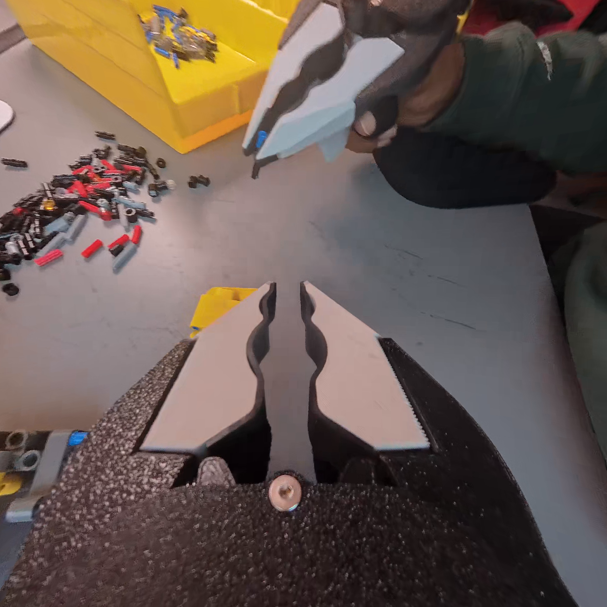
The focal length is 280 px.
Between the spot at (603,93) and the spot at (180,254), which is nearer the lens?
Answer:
the spot at (180,254)
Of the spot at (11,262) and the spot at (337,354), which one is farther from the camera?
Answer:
the spot at (11,262)
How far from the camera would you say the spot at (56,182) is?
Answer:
217 mm
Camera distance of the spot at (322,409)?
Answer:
72 mm
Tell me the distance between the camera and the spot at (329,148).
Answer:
205 mm
